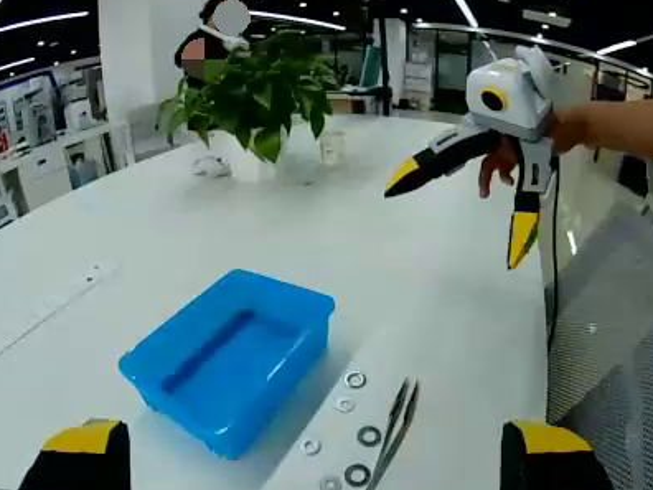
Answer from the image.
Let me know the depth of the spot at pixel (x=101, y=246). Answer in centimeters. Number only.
52.4
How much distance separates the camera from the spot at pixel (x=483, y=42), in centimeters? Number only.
521.3
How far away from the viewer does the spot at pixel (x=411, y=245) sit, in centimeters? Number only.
51.2
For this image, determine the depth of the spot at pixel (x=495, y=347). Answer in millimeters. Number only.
320
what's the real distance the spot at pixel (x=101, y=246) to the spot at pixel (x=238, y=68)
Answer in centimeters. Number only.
44.6
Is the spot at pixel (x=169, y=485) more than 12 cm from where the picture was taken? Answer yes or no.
Yes.
